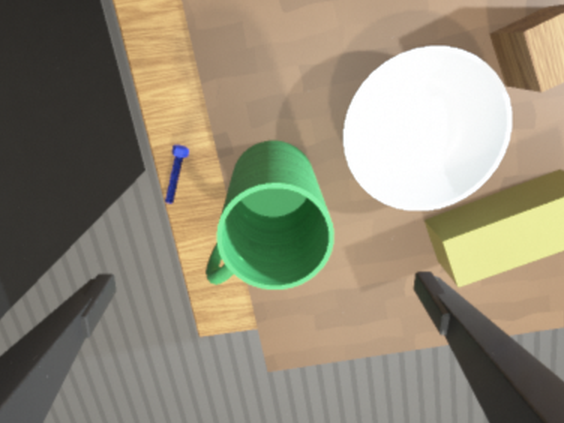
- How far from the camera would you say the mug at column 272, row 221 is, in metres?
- Approximately 0.359 m.
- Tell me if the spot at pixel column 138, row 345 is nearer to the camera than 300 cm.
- Yes.
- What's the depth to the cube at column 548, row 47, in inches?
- Around 11.0 in.
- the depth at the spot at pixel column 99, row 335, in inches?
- 53.2 in from the camera.
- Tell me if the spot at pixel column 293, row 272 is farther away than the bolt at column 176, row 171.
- No.
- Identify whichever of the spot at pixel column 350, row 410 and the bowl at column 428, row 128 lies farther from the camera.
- The spot at pixel column 350, row 410 lies farther out.
